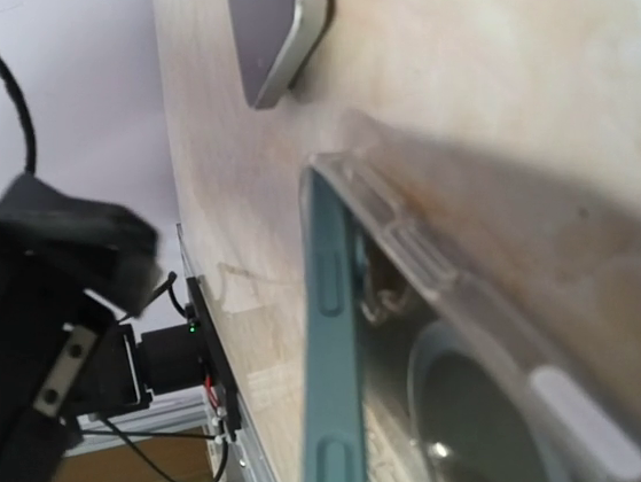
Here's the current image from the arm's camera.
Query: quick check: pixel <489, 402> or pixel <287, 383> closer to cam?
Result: Pixel <489, 402>
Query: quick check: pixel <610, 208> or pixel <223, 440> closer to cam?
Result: Pixel <610, 208>
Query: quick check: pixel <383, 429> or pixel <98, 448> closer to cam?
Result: Pixel <383, 429>
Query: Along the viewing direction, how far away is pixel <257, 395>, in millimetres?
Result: About 367 millimeters
